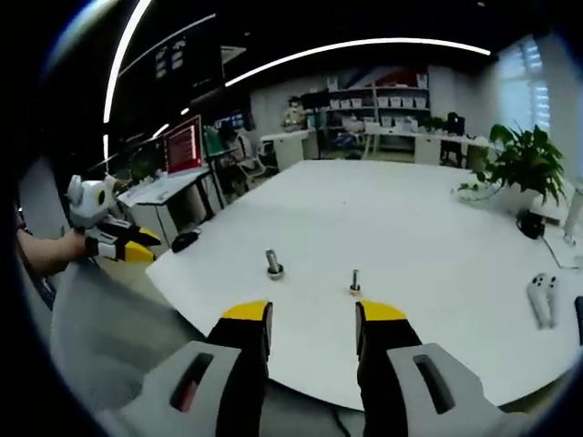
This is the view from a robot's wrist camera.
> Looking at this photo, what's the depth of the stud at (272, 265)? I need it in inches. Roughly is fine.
Estimated at 15 inches.
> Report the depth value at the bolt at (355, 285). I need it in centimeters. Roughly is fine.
Estimated at 33 centimeters.
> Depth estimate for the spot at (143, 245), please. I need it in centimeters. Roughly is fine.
24 centimeters or so.
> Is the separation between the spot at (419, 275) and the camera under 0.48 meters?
yes
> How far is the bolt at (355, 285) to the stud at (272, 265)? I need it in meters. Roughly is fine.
0.17 meters or so.
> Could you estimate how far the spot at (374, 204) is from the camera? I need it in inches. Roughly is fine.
The spot at (374, 204) sits about 25 inches away.
